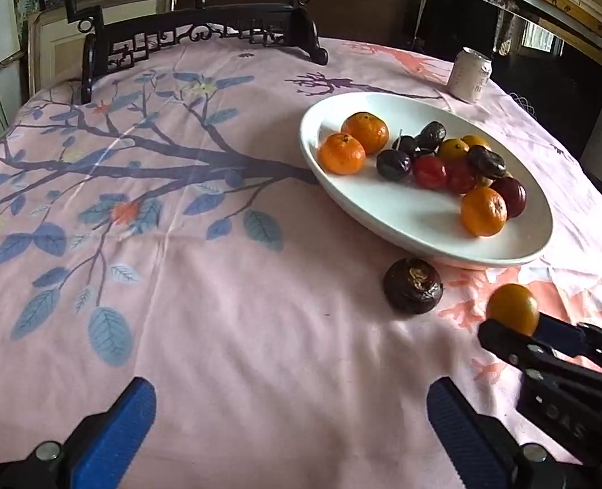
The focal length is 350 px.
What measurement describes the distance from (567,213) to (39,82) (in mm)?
1662

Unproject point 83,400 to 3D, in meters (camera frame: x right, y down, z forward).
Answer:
(-0.121, 0.083, 0.149)

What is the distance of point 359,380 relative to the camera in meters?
0.183

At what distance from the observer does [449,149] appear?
0.307 meters

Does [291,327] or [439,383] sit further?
[291,327]

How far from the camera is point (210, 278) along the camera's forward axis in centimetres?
21.7

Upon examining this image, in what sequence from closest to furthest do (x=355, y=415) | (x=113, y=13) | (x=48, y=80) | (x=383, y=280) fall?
(x=355, y=415) < (x=383, y=280) < (x=113, y=13) < (x=48, y=80)

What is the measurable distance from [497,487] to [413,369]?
0.445 feet

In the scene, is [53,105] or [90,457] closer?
[90,457]

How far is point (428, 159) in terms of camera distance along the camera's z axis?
291 mm

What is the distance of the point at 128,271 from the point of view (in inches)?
8.37

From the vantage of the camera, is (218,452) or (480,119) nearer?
(218,452)

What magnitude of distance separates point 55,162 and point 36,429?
275 millimetres

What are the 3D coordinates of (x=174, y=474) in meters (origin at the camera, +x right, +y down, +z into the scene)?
(-0.062, 0.111, 0.134)

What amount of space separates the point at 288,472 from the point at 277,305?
0.327 ft

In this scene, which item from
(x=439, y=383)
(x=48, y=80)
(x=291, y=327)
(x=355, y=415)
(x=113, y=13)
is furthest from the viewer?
(x=48, y=80)

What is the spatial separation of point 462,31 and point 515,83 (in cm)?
80.8

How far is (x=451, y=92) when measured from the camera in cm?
52.3

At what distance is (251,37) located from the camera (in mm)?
514

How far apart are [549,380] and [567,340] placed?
0.080m

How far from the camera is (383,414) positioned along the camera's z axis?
0.170 m

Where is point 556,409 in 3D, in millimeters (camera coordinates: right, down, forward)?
(97, 58, 93)

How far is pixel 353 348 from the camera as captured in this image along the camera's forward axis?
0.197 metres
